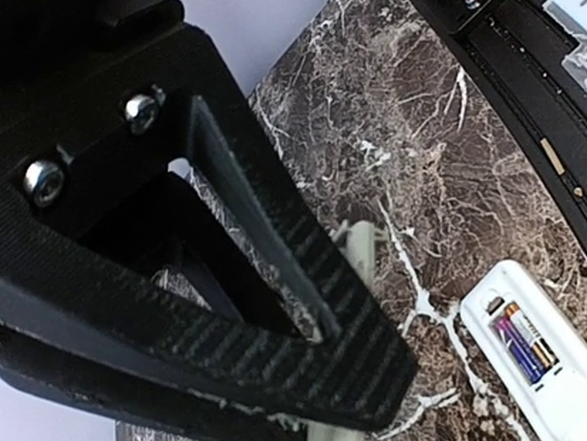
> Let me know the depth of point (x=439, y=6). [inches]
~15.1 in.
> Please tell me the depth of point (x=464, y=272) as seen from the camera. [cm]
~30.4 cm.
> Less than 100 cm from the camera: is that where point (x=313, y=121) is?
Yes.
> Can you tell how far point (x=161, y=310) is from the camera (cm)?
~6.4 cm.
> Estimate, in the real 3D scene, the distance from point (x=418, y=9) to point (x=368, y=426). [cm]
~43.7 cm.
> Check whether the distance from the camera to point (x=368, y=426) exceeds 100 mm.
No.
